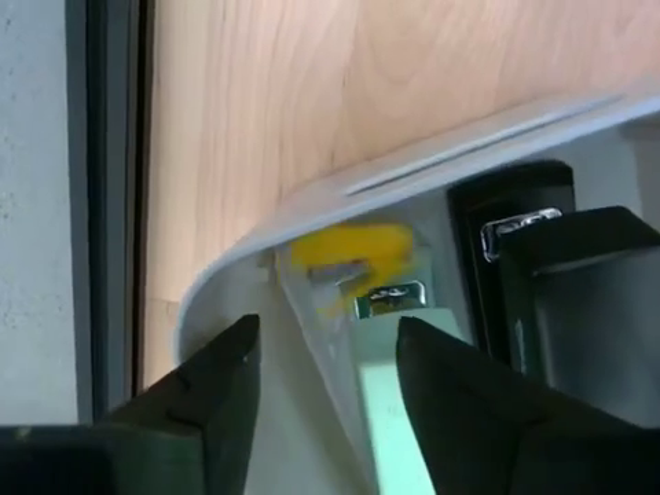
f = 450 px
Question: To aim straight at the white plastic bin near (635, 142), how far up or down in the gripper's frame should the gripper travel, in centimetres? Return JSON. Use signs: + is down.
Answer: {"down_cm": -4.1}

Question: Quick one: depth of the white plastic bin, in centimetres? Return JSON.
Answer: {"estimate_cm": 13.5}

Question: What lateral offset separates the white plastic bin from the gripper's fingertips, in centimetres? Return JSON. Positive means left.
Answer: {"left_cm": -9.8}

